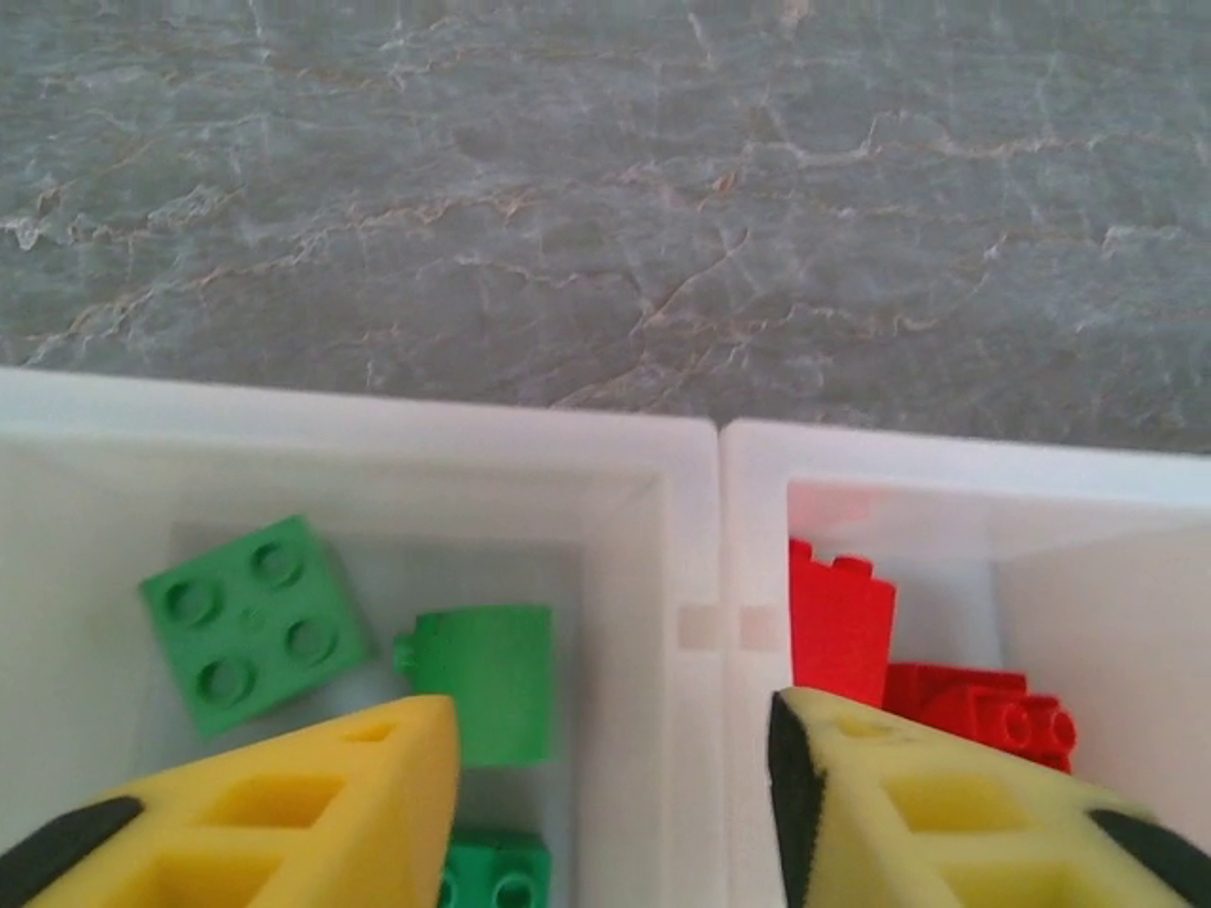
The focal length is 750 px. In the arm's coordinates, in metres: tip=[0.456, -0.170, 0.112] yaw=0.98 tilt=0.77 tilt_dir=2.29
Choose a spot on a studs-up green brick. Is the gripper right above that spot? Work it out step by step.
Studs-up green brick: pixel (254, 619)
Going straight down, the gripper lands at: (534, 710)
Error right in the picture ≈ -0.054 m
Error up in the picture ≈ 0.018 m
Picture right, in the arm's axes = (cos(yaw), sin(yaw)) = (cos(0.98), sin(0.98)) = (0.557, 0.830)
Picture up, in the arm's axes = (-sin(yaw), cos(yaw)) = (-0.830, 0.557)
Move = error right · picture right + error up · picture up = -0.054 · (0.557, 0.830) + 0.018 · (-0.830, 0.557) = (-0.045, -0.035) m
New position = tip + move = (0.456, -0.170) + (-0.045, -0.035) = (0.411, -0.205) m
Distance to move = √((-0.045)² + (-0.035)²) = 0.057 m
Lined up (within 0.02 m)? 0.057 ≥ 0.02, so no
